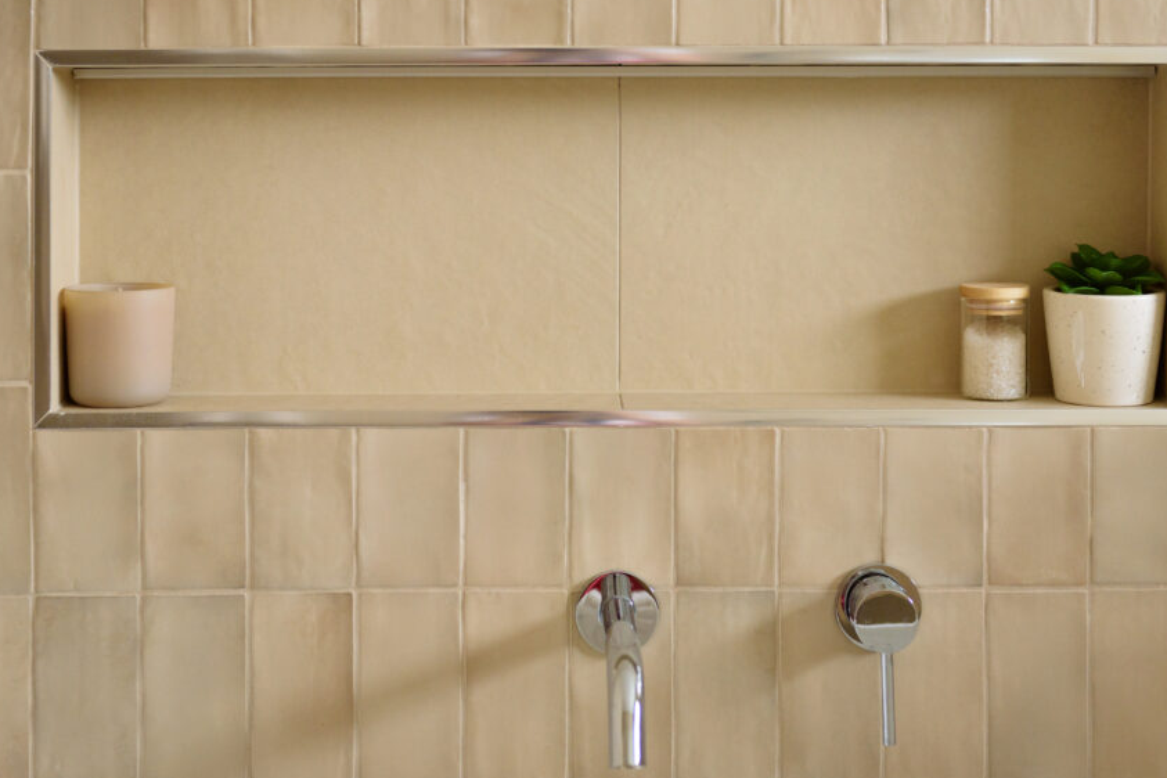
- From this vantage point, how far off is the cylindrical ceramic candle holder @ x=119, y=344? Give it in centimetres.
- ~126.8 centimetres
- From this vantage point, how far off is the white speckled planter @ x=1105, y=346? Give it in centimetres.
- ~127.6 centimetres
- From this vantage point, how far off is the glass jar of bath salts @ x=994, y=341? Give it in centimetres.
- ~130.2 centimetres
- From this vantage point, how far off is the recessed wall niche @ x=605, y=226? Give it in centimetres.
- ~134.4 centimetres
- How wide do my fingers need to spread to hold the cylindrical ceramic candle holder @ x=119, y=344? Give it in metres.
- ~0.081 metres
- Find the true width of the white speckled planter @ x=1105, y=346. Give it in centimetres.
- ~8.0 centimetres
